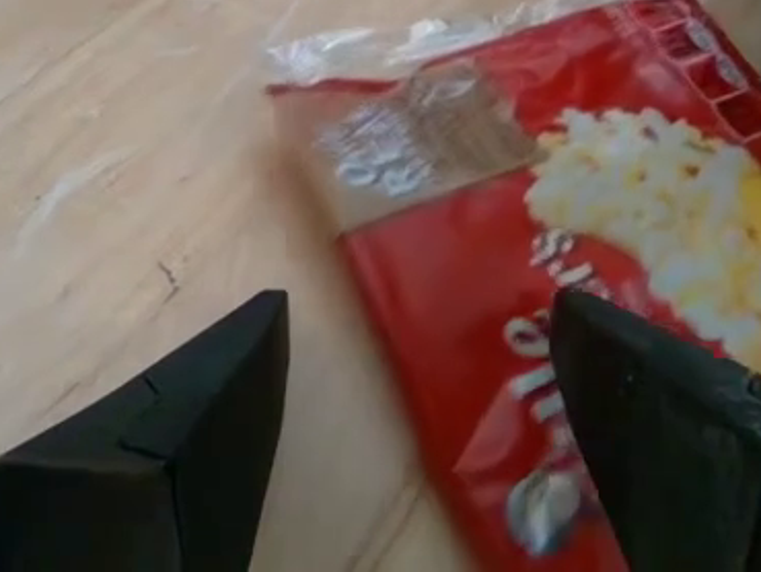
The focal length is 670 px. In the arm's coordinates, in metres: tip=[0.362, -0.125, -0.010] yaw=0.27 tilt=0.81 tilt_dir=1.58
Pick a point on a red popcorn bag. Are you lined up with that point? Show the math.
Red popcorn bag: pixel (531, 147)
Going straight down, the gripper lands at: (410, 330)
Error right in the picture ≈ 0.025 m
Error up in the picture ≈ 0.038 m
Picture right, in the arm's axes = (cos(yaw), sin(yaw)) = (cos(0.27), sin(0.27)) = (0.964, 0.267)
Picture up, in the arm's axes = (-sin(yaw), cos(yaw)) = (-0.267, 0.964)
Move = error right × picture right + error up × picture up = 0.025 × (0.964, 0.267) + 0.038 × (-0.267, 0.964) = (0.014, 0.043) m
Goal = tip + move = (0.362, -0.125) + (0.014, 0.043) = (0.376, -0.082) m
Distance to move = √(0.014² + 0.043²) = 0.045 m
Lined up (within 0.02 m)? 0.045 ≥ 0.02, so no
